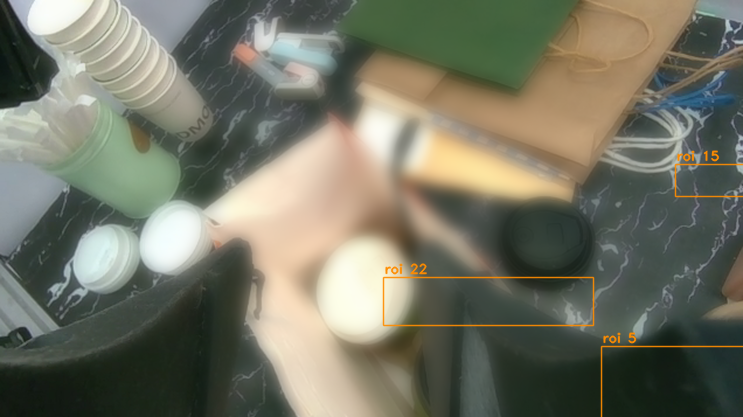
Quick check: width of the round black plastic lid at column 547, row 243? For the round black plastic lid at column 547, row 243, the width is 8.6 cm.
